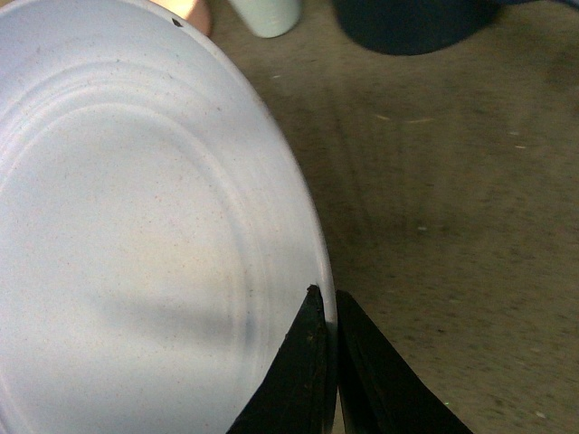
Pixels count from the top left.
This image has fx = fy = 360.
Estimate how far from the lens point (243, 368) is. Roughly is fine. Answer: 0.12 m from the camera.
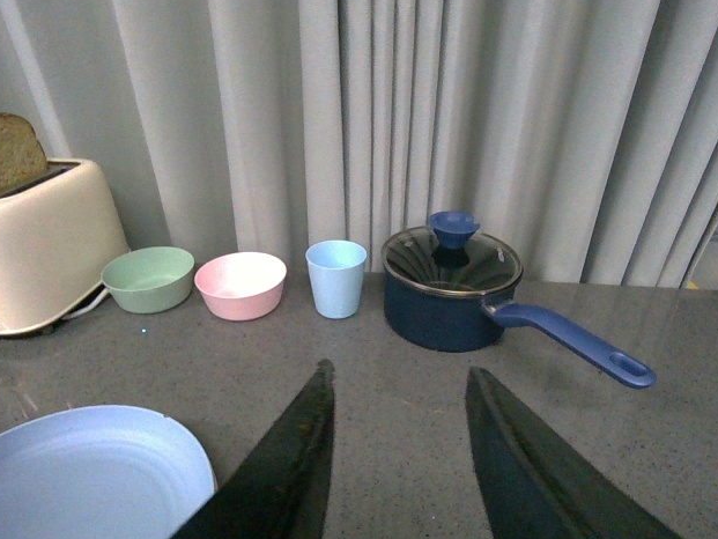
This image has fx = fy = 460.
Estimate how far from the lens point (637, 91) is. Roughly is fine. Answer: 0.56 m from the camera.
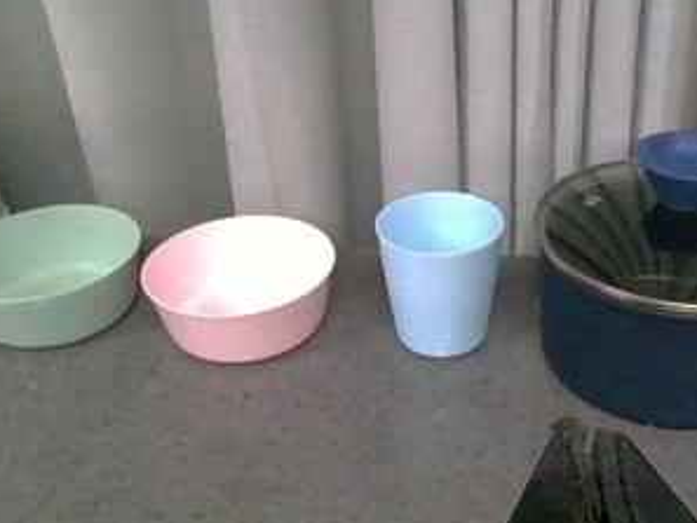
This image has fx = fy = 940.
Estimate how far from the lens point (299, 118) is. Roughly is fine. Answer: 0.64 m from the camera.
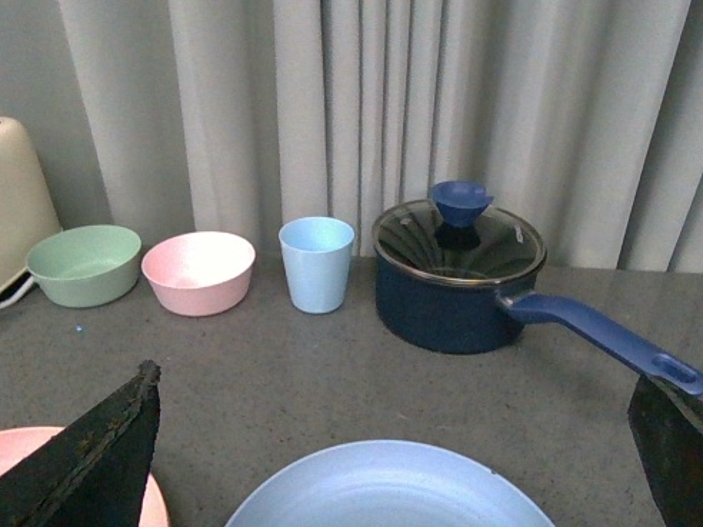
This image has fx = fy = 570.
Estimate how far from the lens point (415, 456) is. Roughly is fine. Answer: 0.41 m from the camera.
